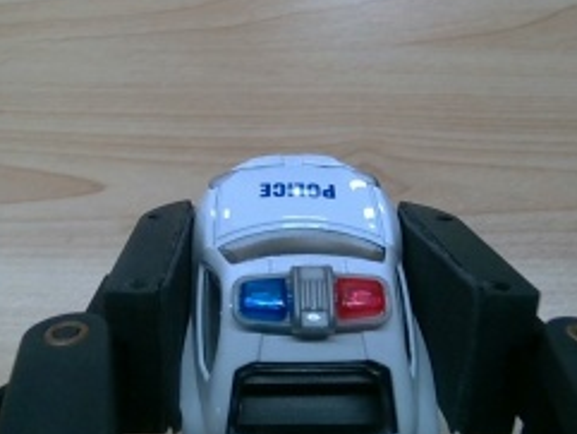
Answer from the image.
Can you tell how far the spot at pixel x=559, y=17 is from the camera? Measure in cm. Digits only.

16.6

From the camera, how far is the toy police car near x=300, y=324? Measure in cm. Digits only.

6.9

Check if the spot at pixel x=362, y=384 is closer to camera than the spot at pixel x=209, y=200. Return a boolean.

true

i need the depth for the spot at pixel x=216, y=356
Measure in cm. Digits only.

6.8

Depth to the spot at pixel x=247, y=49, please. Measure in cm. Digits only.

16.2

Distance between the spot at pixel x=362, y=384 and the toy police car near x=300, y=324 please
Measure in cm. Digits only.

1.1

